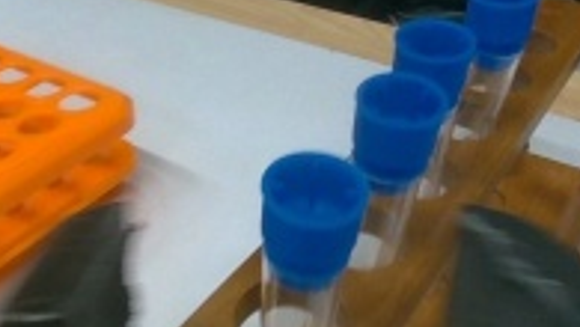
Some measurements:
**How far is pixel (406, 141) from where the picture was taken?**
4.6 inches

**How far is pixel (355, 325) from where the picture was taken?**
5.0 inches

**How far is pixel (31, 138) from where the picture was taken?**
9.7 inches

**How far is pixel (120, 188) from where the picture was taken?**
11.8 inches

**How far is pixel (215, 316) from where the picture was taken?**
5.0 inches

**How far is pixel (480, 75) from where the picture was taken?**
6.7 inches

